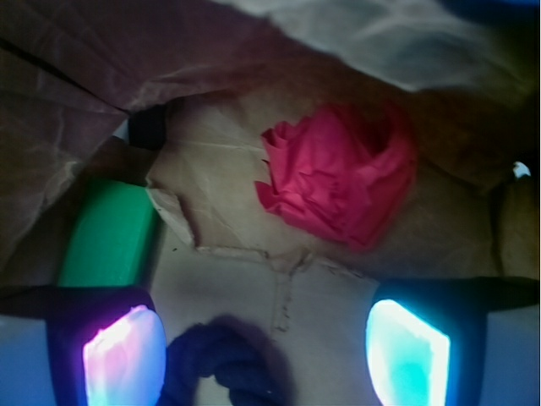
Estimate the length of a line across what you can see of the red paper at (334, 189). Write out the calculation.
Physical size ≈ 4.5 cm
Opposite edges: (333, 241), (337, 104)
Size in the image = √((337 − 333)² + (241 − 104)²) = 137 px
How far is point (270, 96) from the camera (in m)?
0.123
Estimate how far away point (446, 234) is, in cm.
11.0
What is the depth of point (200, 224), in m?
0.111
